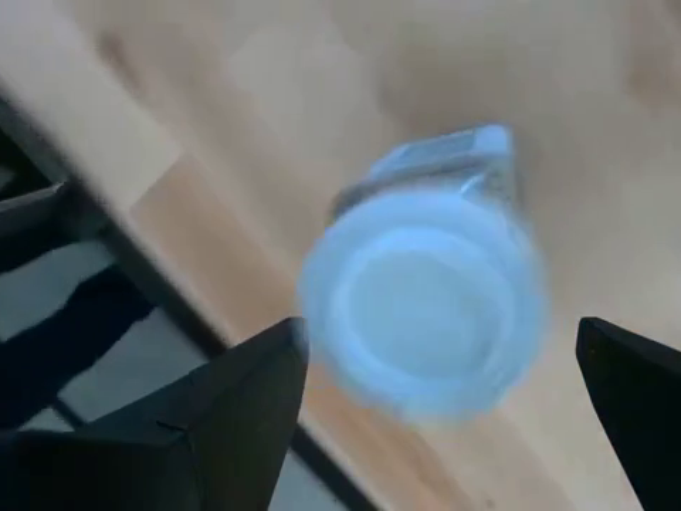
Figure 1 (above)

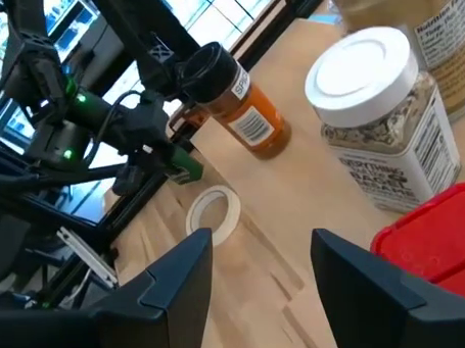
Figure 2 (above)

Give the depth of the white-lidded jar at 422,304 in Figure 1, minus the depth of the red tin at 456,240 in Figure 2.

-0.023 m.

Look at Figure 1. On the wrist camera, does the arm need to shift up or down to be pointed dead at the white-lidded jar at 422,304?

Up.

